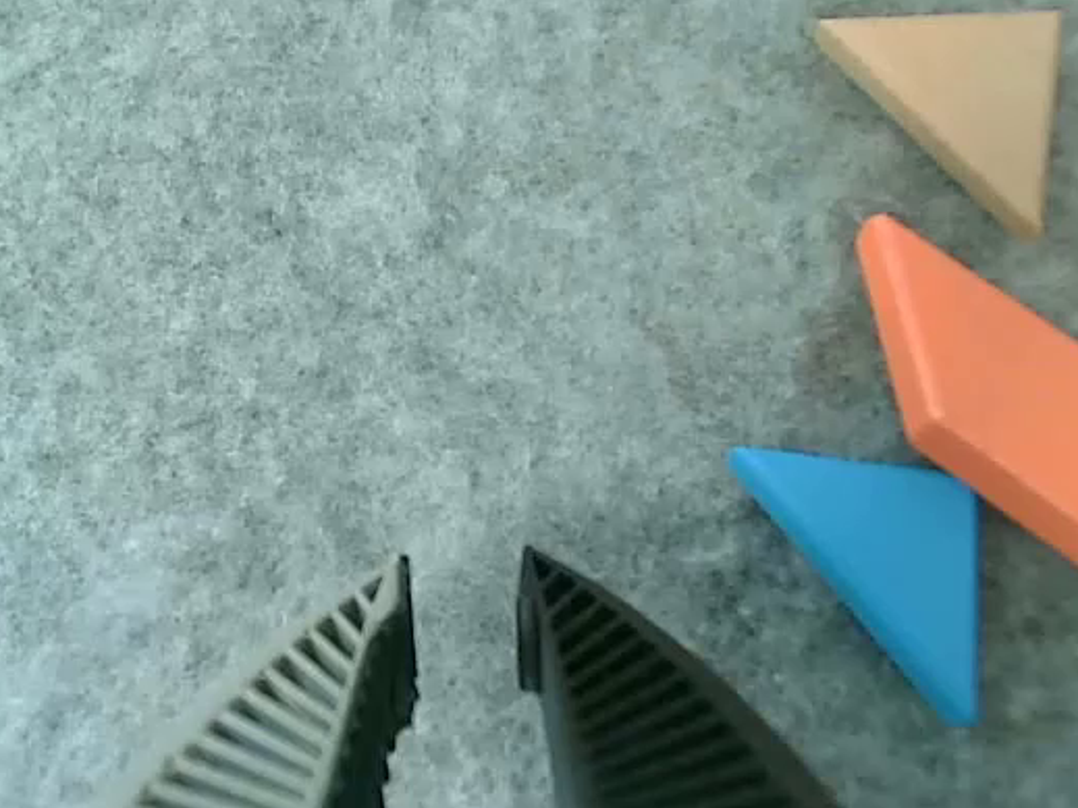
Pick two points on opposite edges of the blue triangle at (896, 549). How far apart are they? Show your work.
True size ~ 2.1 cm
Edges: (843, 595), (969, 489)
Size in the image = sqrt((969 - 843)**2 + (595 - 489)**2) = 165 px
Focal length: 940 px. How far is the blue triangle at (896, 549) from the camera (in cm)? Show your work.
Distance from the camera = focal length * true size / size in the image = 940 * 2.1 / 165 = 12.0 cm
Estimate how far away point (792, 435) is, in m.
0.129
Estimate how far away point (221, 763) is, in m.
0.089
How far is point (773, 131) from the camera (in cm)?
13.7
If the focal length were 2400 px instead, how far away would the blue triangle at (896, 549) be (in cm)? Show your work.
Distance from the camera = focal length * true size / size in the image = 2400 * 2.1 / 165 = 30.5 cm
